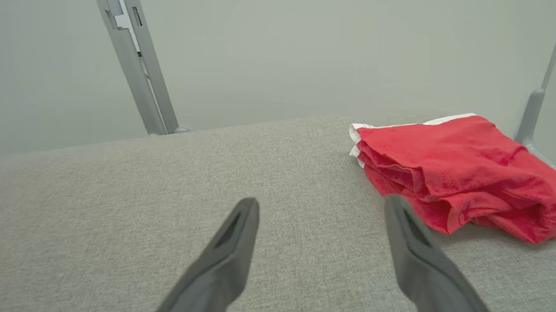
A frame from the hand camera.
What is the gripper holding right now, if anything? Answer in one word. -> Nothing
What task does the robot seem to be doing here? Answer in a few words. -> Handling or folding cloth
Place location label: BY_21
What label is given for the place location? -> The place location label is BY_21.
How much farther into the scene does the spot seen at <92, 239> lie than the folded red garment seen at <464, 176>? -> Roughly 2.3 inches
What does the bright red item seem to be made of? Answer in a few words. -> Soft fabric
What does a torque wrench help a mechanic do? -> It helps tighten a bolt or nut to a specific torque.
I'd like the distance from the camera to point <420, 86>. -> Roughly 30.8 inches
